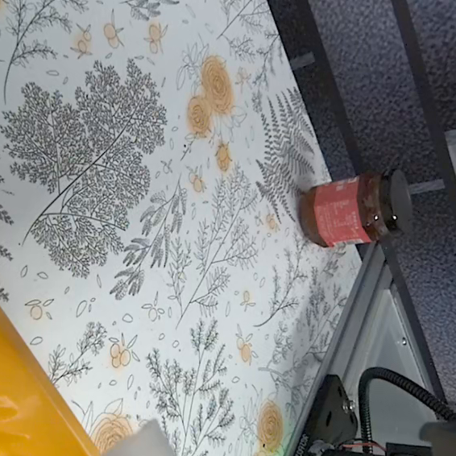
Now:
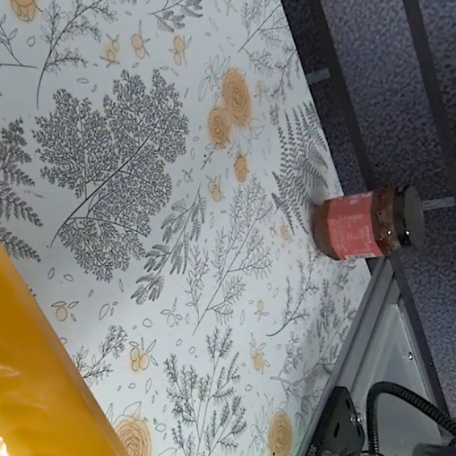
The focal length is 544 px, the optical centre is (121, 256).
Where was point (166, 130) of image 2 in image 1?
[143, 120]
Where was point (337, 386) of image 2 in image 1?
[328, 374]
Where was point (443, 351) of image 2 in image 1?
[437, 335]
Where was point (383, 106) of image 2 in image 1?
[369, 89]
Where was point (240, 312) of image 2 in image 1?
[225, 304]
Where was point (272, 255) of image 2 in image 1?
[258, 245]
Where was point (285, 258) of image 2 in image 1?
[272, 247]
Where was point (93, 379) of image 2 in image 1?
[71, 377]
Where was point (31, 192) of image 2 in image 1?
[1, 189]
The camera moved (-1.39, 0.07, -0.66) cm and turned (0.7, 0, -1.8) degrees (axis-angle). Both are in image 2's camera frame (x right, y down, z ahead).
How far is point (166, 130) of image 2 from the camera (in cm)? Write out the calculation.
Same point in image 1: (143, 120)
Lens distortion: small, but non-square pixels can throw off triangulation
Depth: about 37.9 cm
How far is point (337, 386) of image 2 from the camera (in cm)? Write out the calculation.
Same point in image 1: (328, 374)
Lens distortion: small, but non-square pixels can throw off triangulation
Depth: about 52.8 cm
